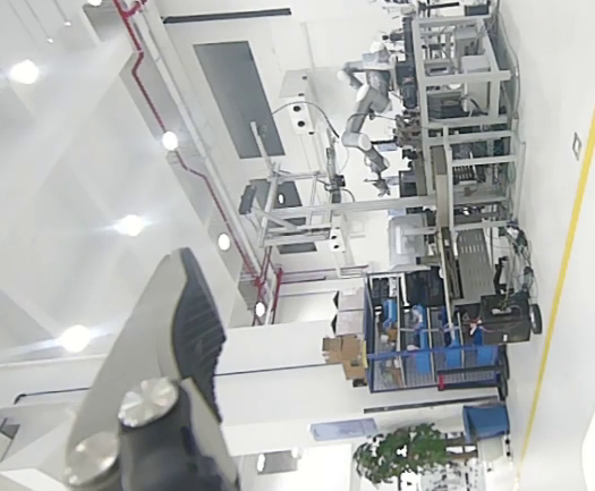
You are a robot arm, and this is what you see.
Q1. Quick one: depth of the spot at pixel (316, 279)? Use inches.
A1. 265.4

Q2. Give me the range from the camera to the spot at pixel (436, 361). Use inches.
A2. 219.5

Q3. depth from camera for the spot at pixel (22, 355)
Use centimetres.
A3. 534.3

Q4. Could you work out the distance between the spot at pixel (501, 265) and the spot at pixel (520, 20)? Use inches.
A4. 88.0

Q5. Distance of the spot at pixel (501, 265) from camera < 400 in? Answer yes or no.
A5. Yes

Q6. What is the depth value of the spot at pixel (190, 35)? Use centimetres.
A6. 643.5

